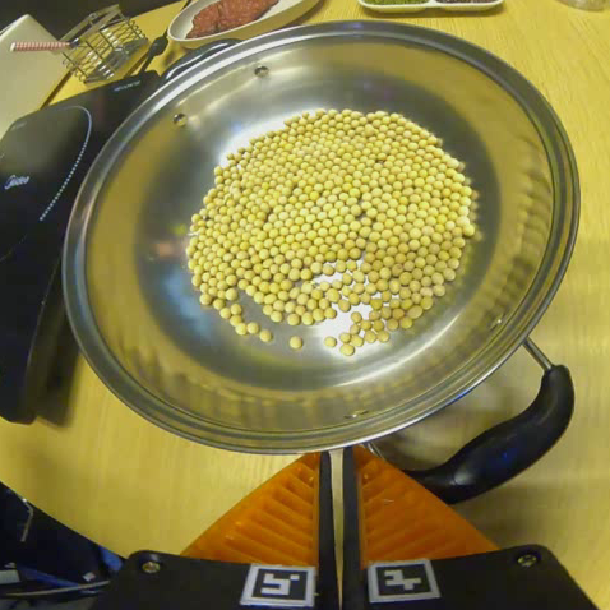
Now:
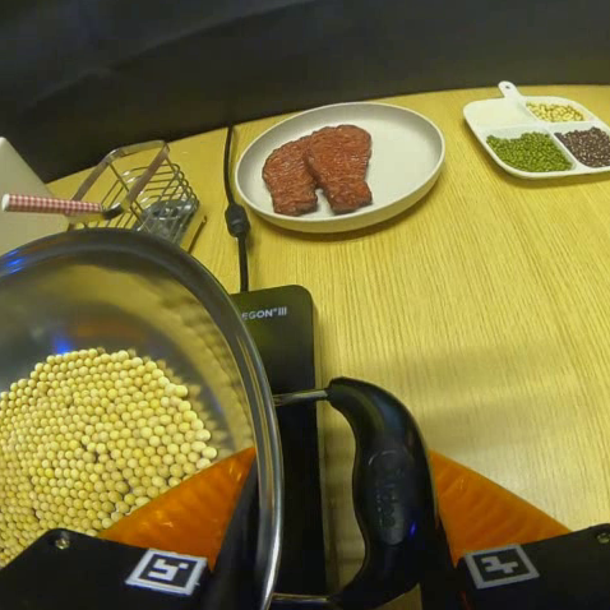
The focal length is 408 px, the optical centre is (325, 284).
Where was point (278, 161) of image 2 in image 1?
[207, 10]
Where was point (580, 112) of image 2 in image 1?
out of view
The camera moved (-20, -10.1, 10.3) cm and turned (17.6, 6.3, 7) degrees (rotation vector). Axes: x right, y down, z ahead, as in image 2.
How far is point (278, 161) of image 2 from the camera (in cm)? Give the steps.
In image 1: (207, 10)
Lens distortion: too large to triangulate
Depth by eye ≈ 39.5 cm
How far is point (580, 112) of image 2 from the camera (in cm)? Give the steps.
In image 1: out of view, so can't triangulate
Depth by eye ≈ 37.5 cm
